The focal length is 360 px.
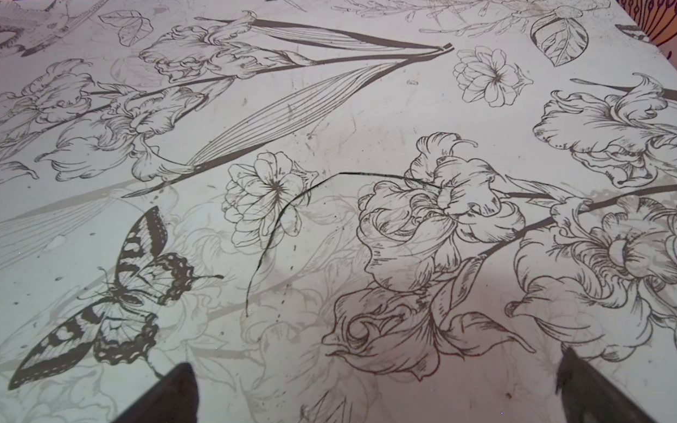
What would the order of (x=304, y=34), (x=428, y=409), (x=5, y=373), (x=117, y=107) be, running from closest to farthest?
(x=428, y=409) → (x=5, y=373) → (x=117, y=107) → (x=304, y=34)

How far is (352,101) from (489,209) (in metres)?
0.12

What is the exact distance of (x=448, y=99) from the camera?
0.24m

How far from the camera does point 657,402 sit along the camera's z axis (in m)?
0.14

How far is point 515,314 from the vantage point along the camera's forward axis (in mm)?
169

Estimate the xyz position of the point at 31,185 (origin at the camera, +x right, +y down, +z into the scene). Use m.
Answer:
(-0.184, -0.016, 0.243)

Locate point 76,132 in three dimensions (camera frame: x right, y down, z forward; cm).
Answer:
(-17.4, -5.1, 26.4)

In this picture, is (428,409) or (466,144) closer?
(428,409)

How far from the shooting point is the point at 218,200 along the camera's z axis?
22.2 centimetres

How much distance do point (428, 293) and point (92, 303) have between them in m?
0.16

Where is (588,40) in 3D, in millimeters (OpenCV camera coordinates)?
(201, -127, 263)

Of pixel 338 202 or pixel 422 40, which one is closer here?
pixel 338 202

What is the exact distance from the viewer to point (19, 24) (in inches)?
13.69

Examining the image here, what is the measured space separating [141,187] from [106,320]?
74 millimetres

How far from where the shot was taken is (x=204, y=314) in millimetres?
188

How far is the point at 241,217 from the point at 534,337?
160mm

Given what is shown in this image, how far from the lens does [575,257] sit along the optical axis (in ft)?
0.58

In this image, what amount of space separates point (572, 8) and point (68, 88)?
414 millimetres

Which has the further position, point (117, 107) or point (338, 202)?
point (117, 107)

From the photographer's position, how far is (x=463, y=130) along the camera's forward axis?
0.23 metres

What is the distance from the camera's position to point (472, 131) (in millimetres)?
228

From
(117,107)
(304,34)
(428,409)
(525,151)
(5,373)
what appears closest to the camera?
(428,409)

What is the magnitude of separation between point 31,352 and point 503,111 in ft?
0.93
